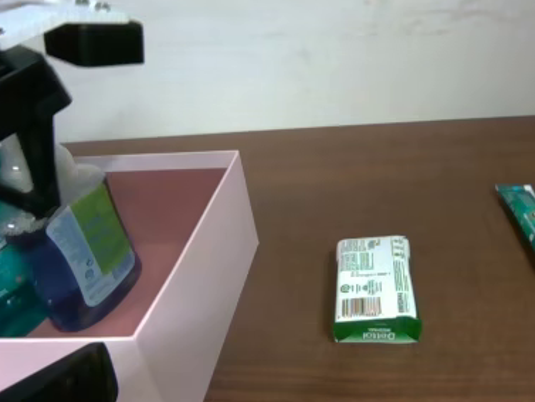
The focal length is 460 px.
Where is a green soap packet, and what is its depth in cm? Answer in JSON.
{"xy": [375, 318], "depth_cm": 29.1}
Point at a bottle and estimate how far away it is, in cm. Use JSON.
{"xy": [73, 243], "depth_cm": 31.3}
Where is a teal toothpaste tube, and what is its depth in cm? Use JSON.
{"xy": [517, 193], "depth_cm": 42.0}
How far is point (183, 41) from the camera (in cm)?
57.8
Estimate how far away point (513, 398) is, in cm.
26.6
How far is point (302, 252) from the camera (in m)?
0.398
